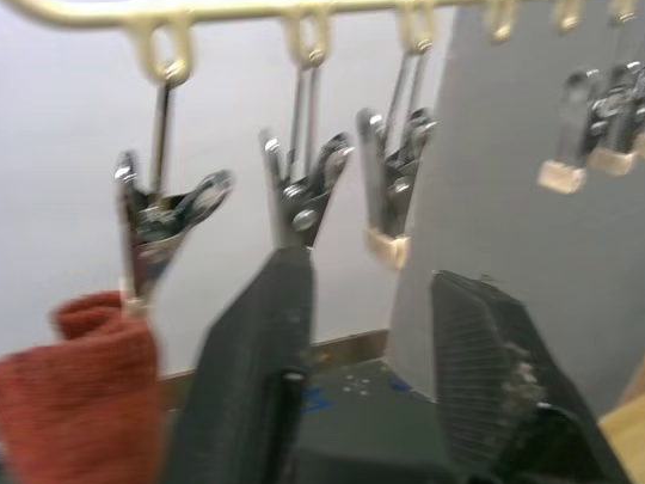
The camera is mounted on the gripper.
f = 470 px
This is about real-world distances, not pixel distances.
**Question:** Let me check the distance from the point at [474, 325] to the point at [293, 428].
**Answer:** 3.6 centimetres

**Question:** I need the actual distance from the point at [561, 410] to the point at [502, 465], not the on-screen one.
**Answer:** 1.2 centimetres

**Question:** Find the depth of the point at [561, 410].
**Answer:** 6.3 centimetres

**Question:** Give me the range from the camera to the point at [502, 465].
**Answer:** 6.6 centimetres

